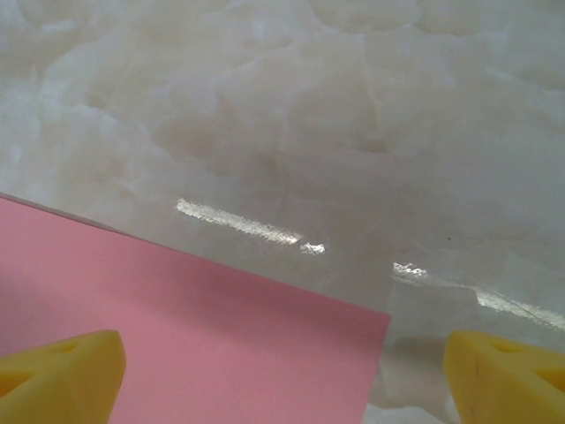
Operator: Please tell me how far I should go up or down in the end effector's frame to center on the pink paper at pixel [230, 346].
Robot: down by 0.025 metres
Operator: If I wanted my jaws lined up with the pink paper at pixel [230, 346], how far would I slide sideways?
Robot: left by 0.019 metres
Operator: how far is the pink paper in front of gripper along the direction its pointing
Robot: approx. 0.024 metres
